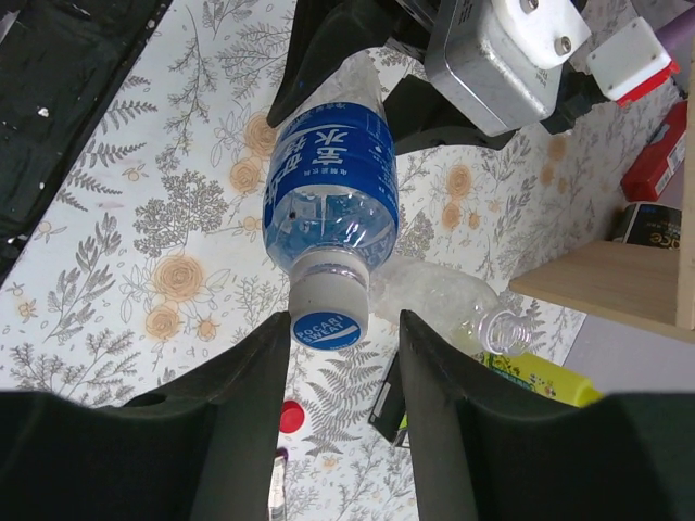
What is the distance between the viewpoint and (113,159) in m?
0.327

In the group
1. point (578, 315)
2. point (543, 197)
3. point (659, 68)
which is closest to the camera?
point (659, 68)

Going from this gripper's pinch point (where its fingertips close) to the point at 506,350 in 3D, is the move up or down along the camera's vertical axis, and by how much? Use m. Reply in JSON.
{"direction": "down", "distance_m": 0.038}

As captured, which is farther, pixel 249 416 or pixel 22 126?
pixel 22 126

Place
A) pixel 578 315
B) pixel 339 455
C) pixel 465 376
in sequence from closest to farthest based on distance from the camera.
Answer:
1. pixel 465 376
2. pixel 339 455
3. pixel 578 315

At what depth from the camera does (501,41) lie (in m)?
0.123

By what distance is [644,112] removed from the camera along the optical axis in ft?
2.192

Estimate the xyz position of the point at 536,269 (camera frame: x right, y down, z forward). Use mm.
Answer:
(267, 6, 600)

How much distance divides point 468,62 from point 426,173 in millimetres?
357

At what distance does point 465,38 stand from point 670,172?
0.734 metres

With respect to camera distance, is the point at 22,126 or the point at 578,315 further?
the point at 578,315

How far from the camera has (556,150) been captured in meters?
0.579

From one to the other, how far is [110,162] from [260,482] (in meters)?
0.308

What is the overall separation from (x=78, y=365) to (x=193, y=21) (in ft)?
0.957

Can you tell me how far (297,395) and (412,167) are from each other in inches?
10.80

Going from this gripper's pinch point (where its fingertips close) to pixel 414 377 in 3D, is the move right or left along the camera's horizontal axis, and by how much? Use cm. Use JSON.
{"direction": "right", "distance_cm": 1.9}

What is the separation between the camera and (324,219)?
0.169 meters

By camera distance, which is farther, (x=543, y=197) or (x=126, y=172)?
(x=543, y=197)

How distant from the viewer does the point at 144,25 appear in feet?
1.062

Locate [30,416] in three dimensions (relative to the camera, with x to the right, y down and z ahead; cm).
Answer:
(-2.5, 1.2, 3.4)

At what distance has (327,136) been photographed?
0.614 feet

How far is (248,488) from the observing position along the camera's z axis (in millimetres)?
89

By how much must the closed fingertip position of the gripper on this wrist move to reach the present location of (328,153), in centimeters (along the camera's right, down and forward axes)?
(-0.7, -6.6, 3.0)

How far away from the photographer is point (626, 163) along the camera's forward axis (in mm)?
667

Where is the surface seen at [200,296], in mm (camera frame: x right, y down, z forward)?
(-132, 28, 381)

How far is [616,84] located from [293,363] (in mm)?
372

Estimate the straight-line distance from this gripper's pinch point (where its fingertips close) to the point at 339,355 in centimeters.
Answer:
32.7
